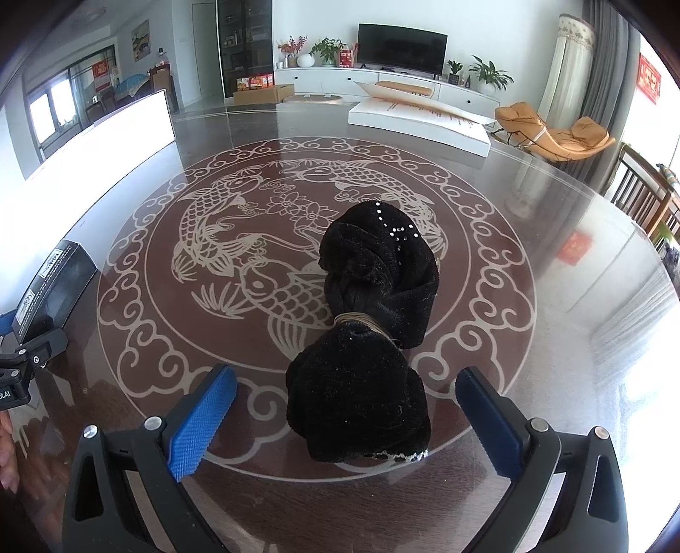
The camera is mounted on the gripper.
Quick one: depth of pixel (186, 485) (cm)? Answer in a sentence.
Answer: Looking through the camera, pixel (186, 485) is about 7.9 cm away.
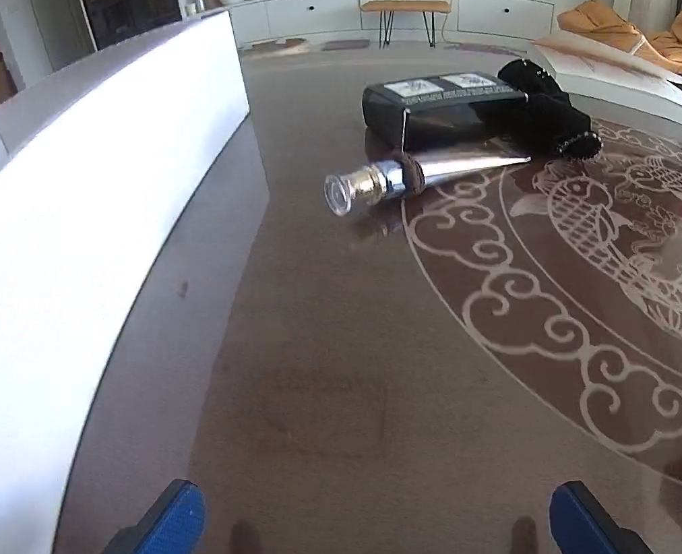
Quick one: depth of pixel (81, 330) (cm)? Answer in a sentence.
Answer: Looking through the camera, pixel (81, 330) is about 15.6 cm away.
